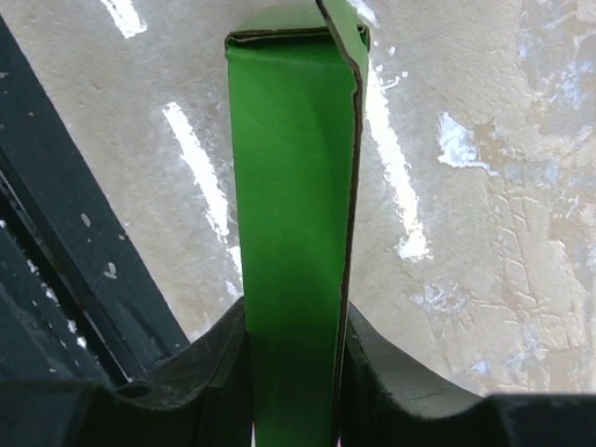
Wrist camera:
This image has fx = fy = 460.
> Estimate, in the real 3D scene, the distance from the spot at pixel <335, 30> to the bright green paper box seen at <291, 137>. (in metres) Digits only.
0.020
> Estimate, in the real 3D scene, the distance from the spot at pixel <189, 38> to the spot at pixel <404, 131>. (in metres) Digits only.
0.089
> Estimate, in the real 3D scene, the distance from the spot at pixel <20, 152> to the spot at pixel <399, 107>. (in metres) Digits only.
0.155
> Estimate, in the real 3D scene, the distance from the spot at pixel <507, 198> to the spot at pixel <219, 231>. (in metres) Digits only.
0.124
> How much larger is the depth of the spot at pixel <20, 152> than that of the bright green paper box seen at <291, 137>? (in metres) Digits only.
0.100
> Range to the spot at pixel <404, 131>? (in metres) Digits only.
0.184
